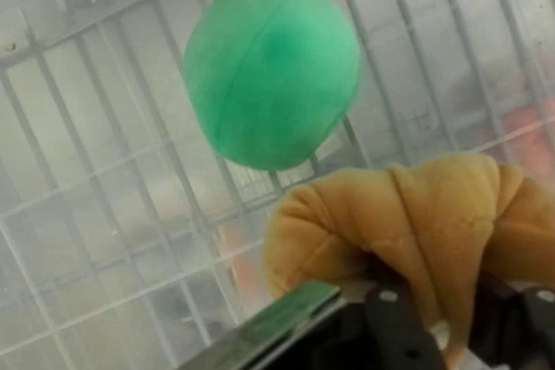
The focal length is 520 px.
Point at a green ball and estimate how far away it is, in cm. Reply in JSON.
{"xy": [275, 72], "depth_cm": 18.5}
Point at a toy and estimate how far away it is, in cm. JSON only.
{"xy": [439, 209], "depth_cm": 14.7}
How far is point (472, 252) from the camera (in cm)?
14.3
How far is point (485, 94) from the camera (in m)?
0.235
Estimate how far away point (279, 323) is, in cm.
11.4
